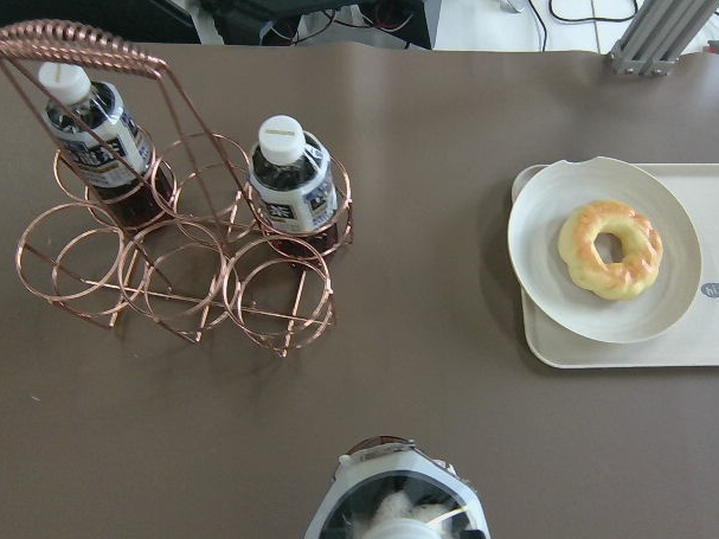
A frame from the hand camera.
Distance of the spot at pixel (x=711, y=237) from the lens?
58.5 cm
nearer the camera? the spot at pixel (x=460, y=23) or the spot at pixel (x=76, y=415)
the spot at pixel (x=76, y=415)
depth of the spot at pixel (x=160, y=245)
57.5 cm
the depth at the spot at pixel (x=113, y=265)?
56.7 cm
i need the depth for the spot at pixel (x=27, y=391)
52.8 cm
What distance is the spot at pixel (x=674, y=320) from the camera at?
53.1 cm
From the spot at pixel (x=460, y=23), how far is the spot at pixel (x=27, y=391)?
71.8 cm
